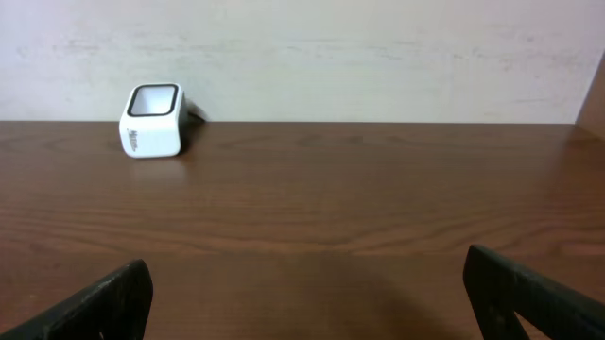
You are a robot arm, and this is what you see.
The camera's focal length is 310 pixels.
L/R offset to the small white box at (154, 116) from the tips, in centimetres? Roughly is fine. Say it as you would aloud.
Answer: Twenty-two centimetres to the left.
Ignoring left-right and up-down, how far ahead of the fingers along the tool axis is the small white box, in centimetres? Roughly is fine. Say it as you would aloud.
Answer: Thirty-eight centimetres.
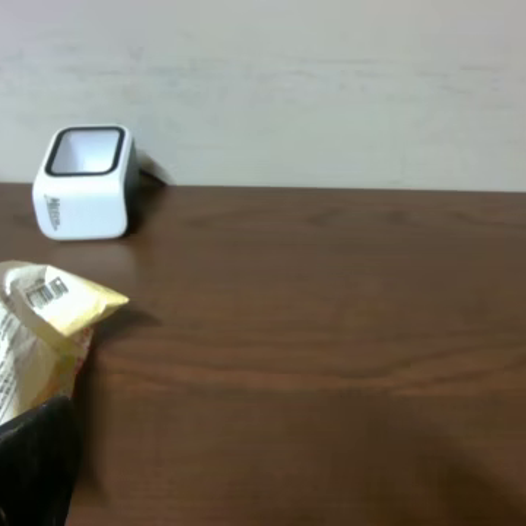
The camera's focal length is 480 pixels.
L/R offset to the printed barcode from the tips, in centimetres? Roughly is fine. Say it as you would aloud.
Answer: Eighteen centimetres to the left.
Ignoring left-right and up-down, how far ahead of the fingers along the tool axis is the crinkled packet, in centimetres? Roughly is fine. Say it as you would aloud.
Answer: Fourteen centimetres.
